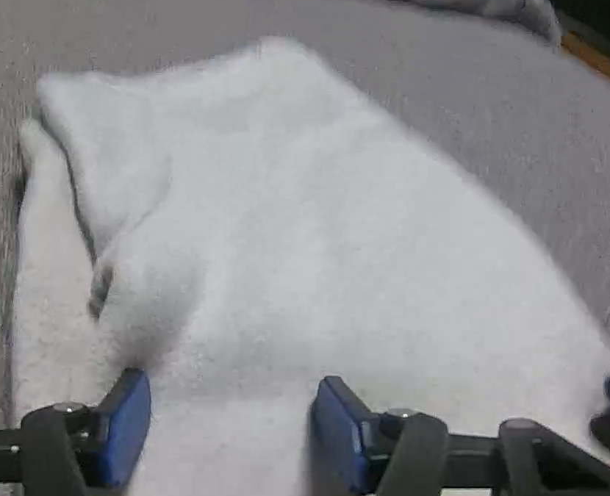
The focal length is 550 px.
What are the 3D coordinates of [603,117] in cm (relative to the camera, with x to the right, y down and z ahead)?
(41.1, -17.4, 65.0)

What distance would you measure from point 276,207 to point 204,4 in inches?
17.65

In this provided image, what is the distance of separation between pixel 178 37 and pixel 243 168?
0.289 metres

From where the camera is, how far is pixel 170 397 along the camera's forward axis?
142 mm

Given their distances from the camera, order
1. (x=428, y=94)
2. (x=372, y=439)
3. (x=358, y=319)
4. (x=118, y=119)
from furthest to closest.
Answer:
(x=428, y=94) > (x=118, y=119) > (x=358, y=319) > (x=372, y=439)

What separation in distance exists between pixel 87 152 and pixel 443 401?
174 millimetres

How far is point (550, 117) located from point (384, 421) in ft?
1.858

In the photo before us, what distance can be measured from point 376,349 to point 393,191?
0.376 ft

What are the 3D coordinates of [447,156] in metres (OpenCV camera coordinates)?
(0.113, -0.072, 0.419)

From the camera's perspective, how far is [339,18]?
657mm

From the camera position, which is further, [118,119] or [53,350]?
[118,119]

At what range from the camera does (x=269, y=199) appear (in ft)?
0.783

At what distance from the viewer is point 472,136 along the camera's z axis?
465mm

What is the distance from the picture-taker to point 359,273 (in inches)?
8.02

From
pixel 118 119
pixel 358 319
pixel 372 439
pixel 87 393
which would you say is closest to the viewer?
pixel 372 439

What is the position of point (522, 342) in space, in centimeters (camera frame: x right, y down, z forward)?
(8.6, 3.6, 20.2)

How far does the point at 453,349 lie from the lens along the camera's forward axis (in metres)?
0.186

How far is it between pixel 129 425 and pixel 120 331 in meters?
0.042

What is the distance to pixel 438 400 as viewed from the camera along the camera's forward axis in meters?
0.166

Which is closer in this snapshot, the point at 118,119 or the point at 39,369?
the point at 39,369

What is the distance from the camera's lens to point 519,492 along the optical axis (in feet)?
0.249

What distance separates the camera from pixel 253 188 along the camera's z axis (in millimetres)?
242
